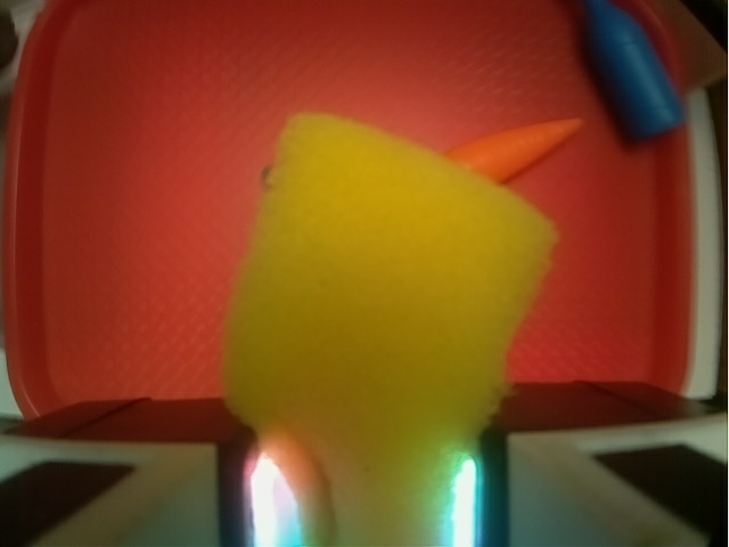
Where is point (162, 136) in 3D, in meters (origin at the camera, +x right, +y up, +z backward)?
(-0.110, 0.086, -0.220)

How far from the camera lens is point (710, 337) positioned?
234mm

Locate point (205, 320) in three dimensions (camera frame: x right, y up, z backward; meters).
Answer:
(-0.084, -0.025, -0.223)

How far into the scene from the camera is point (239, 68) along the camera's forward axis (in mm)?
220

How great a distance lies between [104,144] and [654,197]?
0.346 metres

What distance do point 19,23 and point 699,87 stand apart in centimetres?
45.4

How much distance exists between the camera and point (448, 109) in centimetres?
22.5

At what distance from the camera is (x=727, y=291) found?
0.754 feet

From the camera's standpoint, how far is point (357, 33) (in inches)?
8.72

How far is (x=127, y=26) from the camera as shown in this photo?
0.216 meters

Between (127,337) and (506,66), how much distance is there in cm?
28.6

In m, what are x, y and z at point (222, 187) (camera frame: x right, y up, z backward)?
(-0.073, 0.054, -0.222)

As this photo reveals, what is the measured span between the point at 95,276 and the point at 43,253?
0.037 metres

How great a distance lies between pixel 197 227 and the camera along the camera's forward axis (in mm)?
222

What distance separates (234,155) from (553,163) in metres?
0.195

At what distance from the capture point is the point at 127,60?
217 mm

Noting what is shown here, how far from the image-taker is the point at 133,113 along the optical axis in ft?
0.717

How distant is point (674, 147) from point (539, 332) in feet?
0.468
